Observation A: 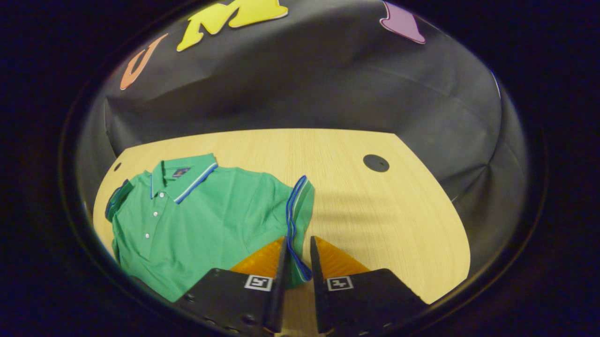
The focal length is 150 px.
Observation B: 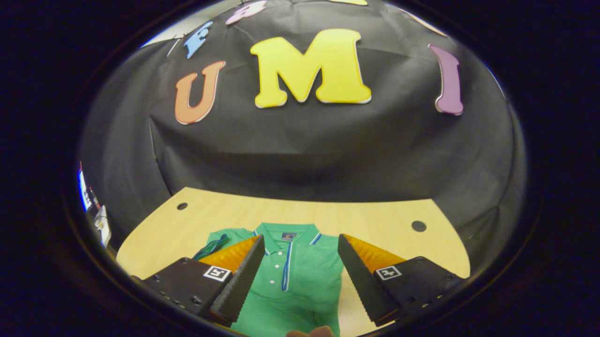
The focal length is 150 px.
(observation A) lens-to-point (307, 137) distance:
32.3 cm
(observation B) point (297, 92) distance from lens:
36.8 cm
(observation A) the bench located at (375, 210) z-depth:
17.9 cm
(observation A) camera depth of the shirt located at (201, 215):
15.5 cm
